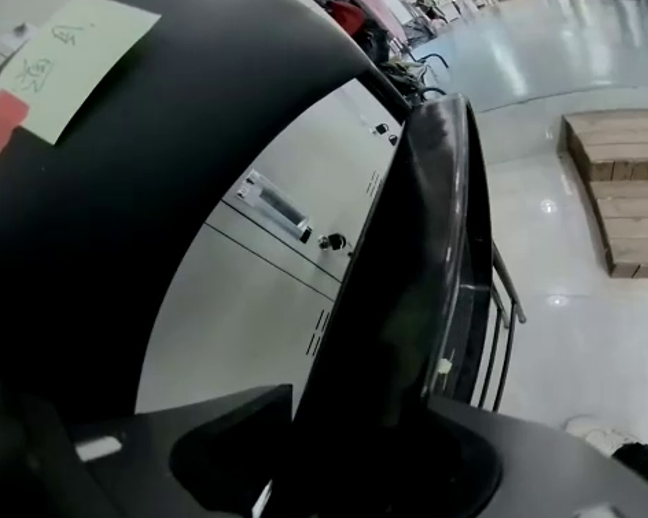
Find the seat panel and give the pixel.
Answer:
(407, 285)

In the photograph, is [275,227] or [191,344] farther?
[275,227]

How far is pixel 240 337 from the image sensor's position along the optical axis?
20.0 cm

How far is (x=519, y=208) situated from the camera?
2.440 feet

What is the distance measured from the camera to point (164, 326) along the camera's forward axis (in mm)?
156

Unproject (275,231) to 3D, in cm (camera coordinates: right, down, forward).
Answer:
(-5.7, -3.2, 24.0)

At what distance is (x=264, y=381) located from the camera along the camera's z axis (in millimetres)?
208

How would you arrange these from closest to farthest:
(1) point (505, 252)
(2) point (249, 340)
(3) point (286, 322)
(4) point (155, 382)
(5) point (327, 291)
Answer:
(4) point (155, 382), (2) point (249, 340), (3) point (286, 322), (5) point (327, 291), (1) point (505, 252)

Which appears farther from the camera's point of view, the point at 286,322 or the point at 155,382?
the point at 286,322

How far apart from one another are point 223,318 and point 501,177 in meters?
1.36

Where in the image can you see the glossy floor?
(633,326)

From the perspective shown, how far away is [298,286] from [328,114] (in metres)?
0.28

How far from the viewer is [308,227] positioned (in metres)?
0.27

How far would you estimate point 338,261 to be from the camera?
29.7cm

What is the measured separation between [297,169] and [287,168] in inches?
0.56

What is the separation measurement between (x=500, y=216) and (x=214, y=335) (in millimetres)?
1173

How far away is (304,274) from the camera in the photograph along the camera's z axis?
0.851 ft

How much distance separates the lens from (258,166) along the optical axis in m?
0.23

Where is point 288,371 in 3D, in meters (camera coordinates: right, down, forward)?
(-0.044, 0.137, 0.229)
